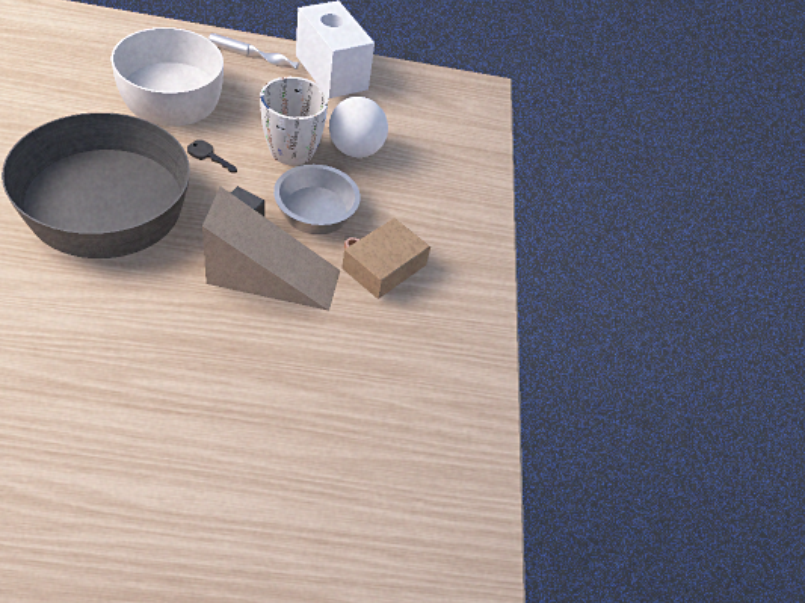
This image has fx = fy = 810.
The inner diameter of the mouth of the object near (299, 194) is 6.4 cm.
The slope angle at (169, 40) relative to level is 87°.
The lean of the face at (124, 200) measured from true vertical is 90°.
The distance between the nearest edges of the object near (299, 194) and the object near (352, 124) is 2.7 cm.
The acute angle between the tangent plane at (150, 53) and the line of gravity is 9°.
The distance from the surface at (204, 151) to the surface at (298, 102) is 9.5 cm.
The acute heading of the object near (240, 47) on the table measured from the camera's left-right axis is 16°.
